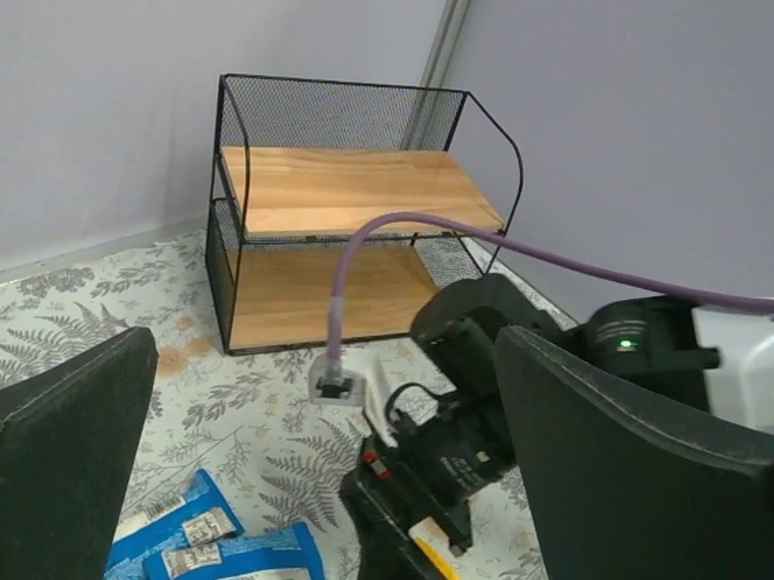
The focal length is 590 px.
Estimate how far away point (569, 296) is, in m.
0.846
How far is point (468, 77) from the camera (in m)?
0.911
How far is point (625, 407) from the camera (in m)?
0.090
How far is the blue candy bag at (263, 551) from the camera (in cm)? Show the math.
Physical size: about 12.2 cm
Opposite edges: (167, 551), (317, 551)
Size in the image = 317 - 167 = 150 px
Depth = focal length * physical size / size in the image = 590 * 12.2 / 150 = 48.0 cm
